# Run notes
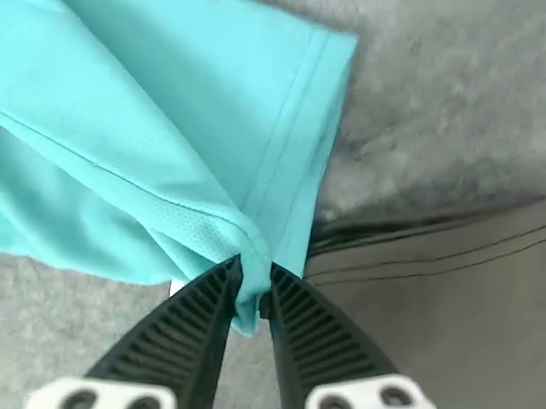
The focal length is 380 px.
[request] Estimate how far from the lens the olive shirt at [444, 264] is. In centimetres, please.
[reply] The distance between the lens and the olive shirt at [444, 264] is 18.3 centimetres.
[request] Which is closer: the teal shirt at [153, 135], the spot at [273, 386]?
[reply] Of the two, the teal shirt at [153, 135] and the spot at [273, 386], the one nearest the camera is the teal shirt at [153, 135].
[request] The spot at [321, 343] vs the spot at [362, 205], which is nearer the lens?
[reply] Of the spot at [321, 343] and the spot at [362, 205], the one in front from the camera's view is the spot at [321, 343].
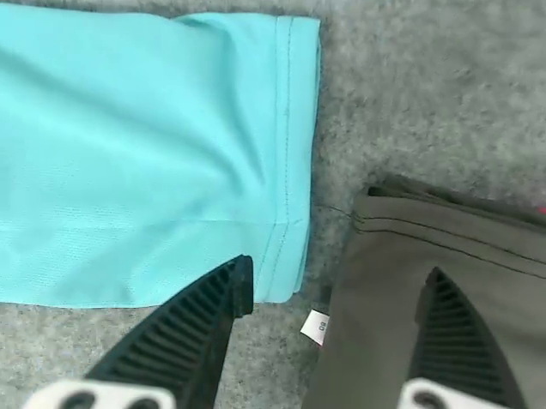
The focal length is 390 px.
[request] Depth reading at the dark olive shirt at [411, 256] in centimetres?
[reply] Relative to the camera, the dark olive shirt at [411, 256] sits at a depth of 17.8 centimetres.
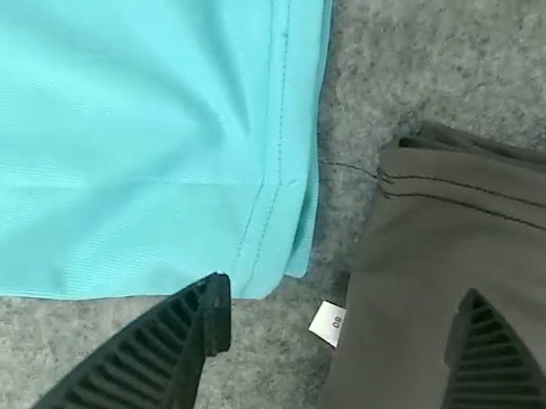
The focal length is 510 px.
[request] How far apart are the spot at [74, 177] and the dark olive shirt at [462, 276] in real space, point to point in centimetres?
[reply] The dark olive shirt at [462, 276] lies at a distance from the spot at [74, 177] of about 15.1 centimetres.
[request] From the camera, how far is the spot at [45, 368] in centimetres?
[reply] The camera sees the spot at [45, 368] at a depth of 23.0 centimetres.
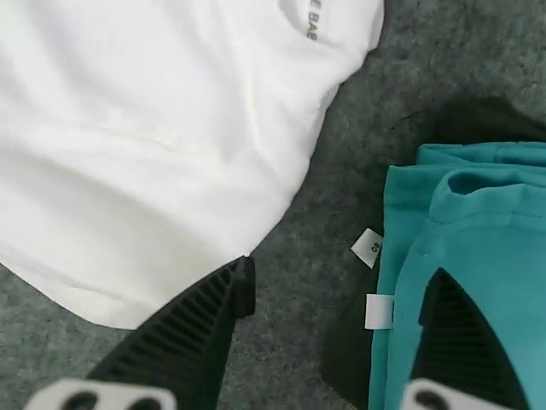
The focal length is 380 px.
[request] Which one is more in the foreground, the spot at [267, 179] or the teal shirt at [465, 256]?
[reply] Measured from the camera, the closer of the spot at [267, 179] and the teal shirt at [465, 256] is the teal shirt at [465, 256].
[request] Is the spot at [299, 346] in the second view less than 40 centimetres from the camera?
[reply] yep
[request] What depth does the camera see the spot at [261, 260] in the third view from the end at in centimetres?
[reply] The distance from the camera to the spot at [261, 260] in the third view from the end is 20.0 centimetres.
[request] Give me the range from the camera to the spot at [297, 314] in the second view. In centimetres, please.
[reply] Relative to the camera, the spot at [297, 314] in the second view sits at a depth of 22.1 centimetres.
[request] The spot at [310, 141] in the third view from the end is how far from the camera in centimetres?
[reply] The range from the camera to the spot at [310, 141] in the third view from the end is 18.5 centimetres.
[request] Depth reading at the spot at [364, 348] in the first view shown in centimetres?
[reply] Along the camera's viewing axis, the spot at [364, 348] in the first view shown is 9.1 centimetres out.
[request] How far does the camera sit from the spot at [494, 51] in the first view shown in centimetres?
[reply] The camera sees the spot at [494, 51] in the first view shown at a depth of 17.8 centimetres.
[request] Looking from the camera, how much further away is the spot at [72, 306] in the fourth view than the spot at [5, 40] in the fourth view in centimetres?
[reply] The additional distance from the camera to the spot at [72, 306] in the fourth view, beyond the spot at [5, 40] in the fourth view, is 2.7 centimetres.
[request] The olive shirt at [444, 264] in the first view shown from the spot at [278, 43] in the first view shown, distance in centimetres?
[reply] Measured point to point, the olive shirt at [444, 264] in the first view shown and the spot at [278, 43] in the first view shown are 12.6 centimetres apart.
